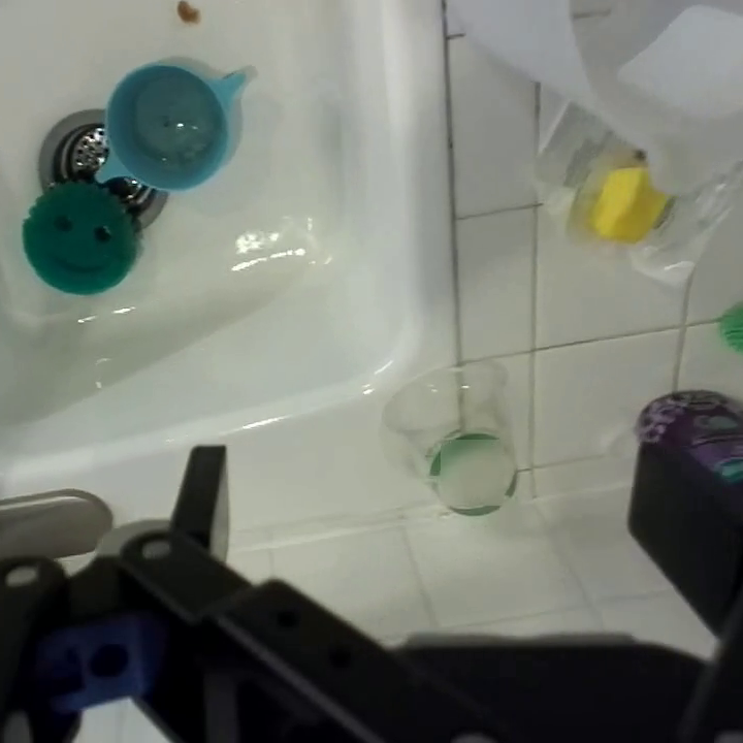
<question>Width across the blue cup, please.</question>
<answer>0.101 m</answer>
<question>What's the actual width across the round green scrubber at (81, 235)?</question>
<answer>It's about 0.097 m across.</answer>
